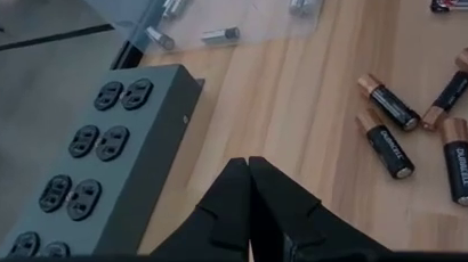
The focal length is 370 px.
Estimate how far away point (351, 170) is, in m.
0.239
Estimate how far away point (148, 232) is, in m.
0.292
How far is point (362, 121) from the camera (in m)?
0.246
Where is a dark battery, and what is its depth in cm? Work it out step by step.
Position in the image: (376, 91)
Edges: (359, 78), (415, 126)
Apparent span = √((415 - 359)² + (126 - 78)²) = 74 px
Physical span ≈ 5.1 cm
Distance = focal length × physical span / apparent span = 370 × 5.1 / 74 = 25.5 cm
